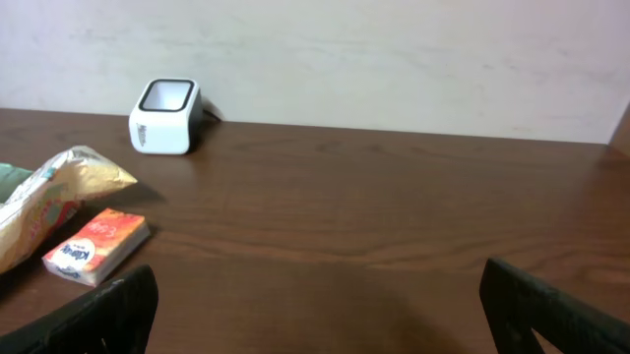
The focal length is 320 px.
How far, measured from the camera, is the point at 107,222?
1.020 feet

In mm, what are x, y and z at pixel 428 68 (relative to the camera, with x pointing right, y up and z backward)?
(205, 189, -561)

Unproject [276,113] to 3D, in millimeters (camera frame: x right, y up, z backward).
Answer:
(-69, 118, -610)

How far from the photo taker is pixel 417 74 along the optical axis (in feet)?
1.857

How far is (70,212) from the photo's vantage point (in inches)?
12.99

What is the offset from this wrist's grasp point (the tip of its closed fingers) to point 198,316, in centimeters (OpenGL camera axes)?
(-9.5, -8.3, -17.0)

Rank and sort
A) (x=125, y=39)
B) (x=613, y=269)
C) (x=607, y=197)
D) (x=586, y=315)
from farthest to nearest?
(x=125, y=39), (x=607, y=197), (x=613, y=269), (x=586, y=315)

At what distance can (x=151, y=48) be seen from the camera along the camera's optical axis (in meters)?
0.555

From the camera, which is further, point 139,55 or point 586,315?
point 139,55

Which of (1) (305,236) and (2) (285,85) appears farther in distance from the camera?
(2) (285,85)

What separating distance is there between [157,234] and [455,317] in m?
0.307

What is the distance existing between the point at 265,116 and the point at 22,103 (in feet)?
1.561

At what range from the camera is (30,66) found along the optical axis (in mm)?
578

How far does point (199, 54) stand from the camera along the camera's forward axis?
1.831 ft

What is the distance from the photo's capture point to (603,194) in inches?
18.03

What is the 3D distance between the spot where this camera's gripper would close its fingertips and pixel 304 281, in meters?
0.215

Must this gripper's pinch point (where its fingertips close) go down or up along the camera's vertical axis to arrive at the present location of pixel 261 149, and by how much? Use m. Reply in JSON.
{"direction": "up", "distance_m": 0.077}

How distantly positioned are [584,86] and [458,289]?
52.1 cm

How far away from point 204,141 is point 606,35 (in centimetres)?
69.8

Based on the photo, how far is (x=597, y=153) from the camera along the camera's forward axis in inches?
22.59

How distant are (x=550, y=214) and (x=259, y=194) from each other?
37.8 centimetres

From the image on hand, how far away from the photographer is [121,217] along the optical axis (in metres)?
0.319

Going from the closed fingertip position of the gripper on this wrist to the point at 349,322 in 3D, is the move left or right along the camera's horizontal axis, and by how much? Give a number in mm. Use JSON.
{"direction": "right", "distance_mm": 32}

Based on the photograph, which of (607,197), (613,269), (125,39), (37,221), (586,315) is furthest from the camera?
(125,39)

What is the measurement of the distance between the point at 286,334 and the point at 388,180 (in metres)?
0.272

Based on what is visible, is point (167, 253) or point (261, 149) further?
point (261, 149)

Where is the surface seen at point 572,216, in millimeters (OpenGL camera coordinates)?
(334, -53, -406)
